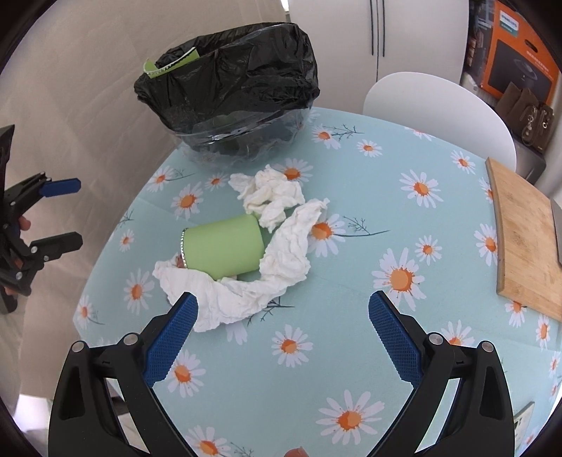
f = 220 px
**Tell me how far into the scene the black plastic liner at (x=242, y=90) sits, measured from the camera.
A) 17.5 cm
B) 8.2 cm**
A

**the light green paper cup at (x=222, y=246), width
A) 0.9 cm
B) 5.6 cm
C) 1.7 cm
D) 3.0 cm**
B

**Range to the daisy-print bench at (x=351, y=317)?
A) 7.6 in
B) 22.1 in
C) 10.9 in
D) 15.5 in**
A

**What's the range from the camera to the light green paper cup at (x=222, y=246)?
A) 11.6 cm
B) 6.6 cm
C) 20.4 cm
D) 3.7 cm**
C

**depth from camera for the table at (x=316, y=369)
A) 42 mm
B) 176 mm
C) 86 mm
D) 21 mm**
B

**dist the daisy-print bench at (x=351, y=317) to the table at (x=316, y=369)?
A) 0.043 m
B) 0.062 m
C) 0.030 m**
B

